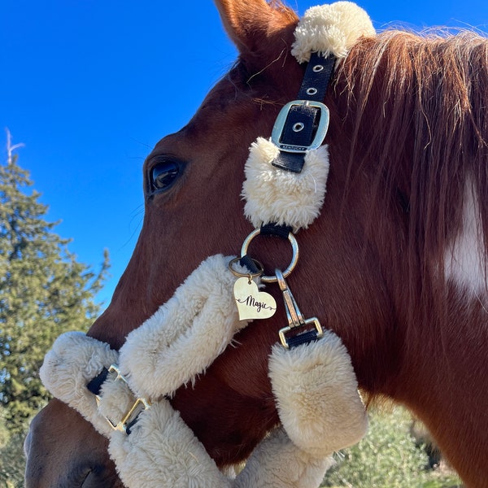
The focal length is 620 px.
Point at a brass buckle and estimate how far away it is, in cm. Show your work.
Pixel: (132, 411)
Edges: (115, 364), (126, 431)
Size in pixels = √((126 - 115)² + (431 - 364)²) = 68 px
Real size ≈ 6.9 cm
Depth = focal length · real size / size in pixels = 620 · 6.9 / 68 = 62.9 cm
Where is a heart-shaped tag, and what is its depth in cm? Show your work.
Pixel: (253, 301)
Edges: (235, 283), (270, 316)
Size in pixels = √((270 - 235)² + (316 - 283)²) = 48 px
Real size ≈ 4.5 cm
Depth = focal length · real size / size in pixels = 620 · 4.5 / 48 = 58.1 cm
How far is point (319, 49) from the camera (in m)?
0.62
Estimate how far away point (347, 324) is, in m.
0.57
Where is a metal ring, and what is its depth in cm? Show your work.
Pixel: (293, 257)
Edges: (242, 242), (296, 264)
Size in pixels = √((296 - 242)² + (264 - 242)²) = 58 px
Real size ≈ 5.5 cm
Depth = focal length · real size / size in pixels = 620 · 5.5 / 58 = 58.8 cm
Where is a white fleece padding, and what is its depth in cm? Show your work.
Pixel: (184, 333)
Edges: (135, 391), (241, 267)
Size in pixels = √((241 - 135)² + (391 - 267)²) = 163 px
Real size ≈ 15.9 cm
Depth = focal length · real size / size in pixels = 620 · 15.9 / 163 = 60.5 cm
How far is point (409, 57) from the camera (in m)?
0.60
